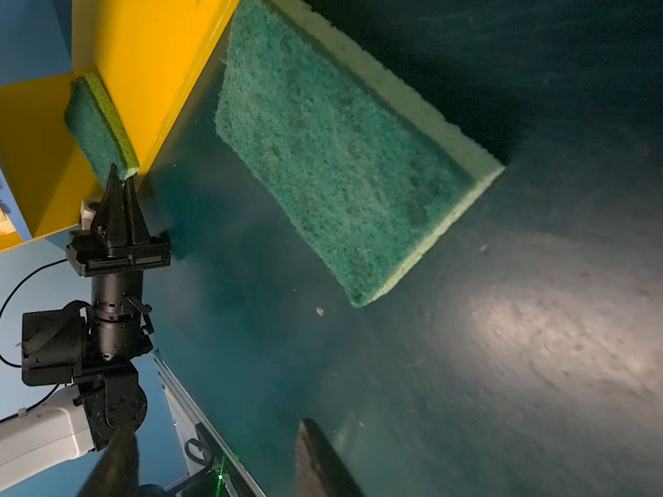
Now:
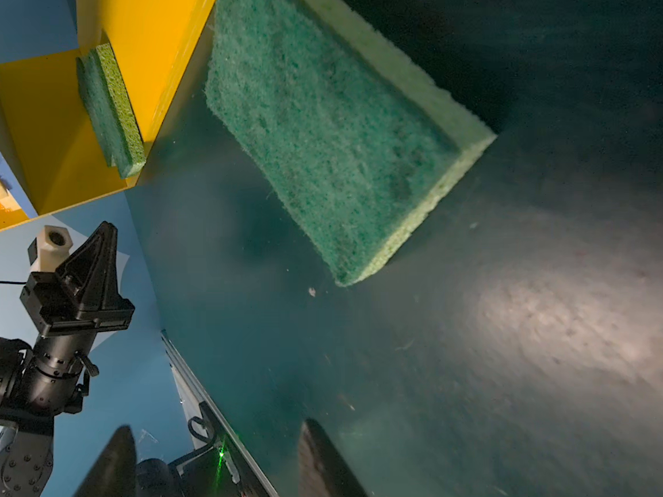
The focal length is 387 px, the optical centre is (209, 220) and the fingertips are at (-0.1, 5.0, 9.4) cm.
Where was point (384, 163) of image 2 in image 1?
[401, 191]
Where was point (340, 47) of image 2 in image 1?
[356, 85]
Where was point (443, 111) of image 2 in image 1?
[455, 144]
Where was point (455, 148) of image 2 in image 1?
[469, 179]
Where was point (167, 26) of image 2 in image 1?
[172, 56]
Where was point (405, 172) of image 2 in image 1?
[423, 201]
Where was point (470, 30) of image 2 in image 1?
[478, 73]
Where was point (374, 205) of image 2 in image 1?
[390, 230]
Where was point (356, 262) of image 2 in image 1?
[371, 283]
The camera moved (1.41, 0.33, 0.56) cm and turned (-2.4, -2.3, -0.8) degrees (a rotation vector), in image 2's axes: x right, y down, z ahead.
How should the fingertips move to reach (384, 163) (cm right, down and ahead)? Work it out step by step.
Match in image 1: (401, 191)
Lens distortion: small
Corrected for the turn = (401, 191) rotated by (2.4, 2.3, 0.8) degrees = (422, 177)
Shift in x = 422 - 384 = 38 px
Pixels from centre = 422 - 209 = 213 px
Depth = (focal length * move right - pixels from centre * move ahead) / shift = (387 * 1.41 - 213 * 0.56) / 38 = (545.67 - 119.28) / 38 = 426.39 / 38 = 11.2 cm
Right of the camera: about 5.0 cm
Down from the camera: about -1.5 cm
Offset = (right, down, depth) - fingertips = (5.0, -1.5, 11.2) - (-0.1, 5.0, 9.4) = (5.1, -6.5, 1.8) cm
If I closed now, would that point be between the fingertips? no
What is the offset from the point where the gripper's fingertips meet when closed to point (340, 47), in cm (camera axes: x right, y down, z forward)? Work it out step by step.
Match in image 1: (356, 85)
Lens distortion: small
Corrected for the turn = (356, 85) rotated by (2.4, 2.3, 0.8) degrees = (379, 66)
Shift in x = 379 - 340 = 39 px
Pixels from centre = 379 - 209 = 170 px
Depth = (focal length * move right - pixels from centre * move ahead) / shift = (387 * 1.41 - 170 * 0.56) / 39 = (545.67 - 95.2) / 39 = 450.47 / 39 = 11.6 cm
Right of the camera: about 3.9 cm
Down from the camera: about -4.8 cm
Offset = (right, down, depth) - fingertips = (3.9, -4.8, 11.6) - (-0.1, 5.0, 9.4) = (4.0, -9.8, 2.2) cm
If I closed now, would that point be between the fingertips? no
